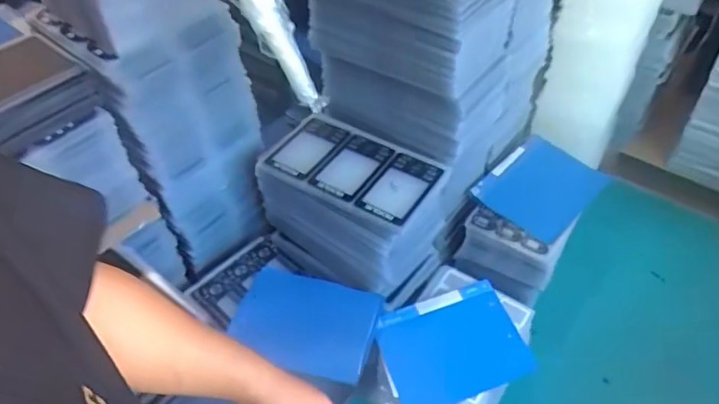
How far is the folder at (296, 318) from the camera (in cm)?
122.4
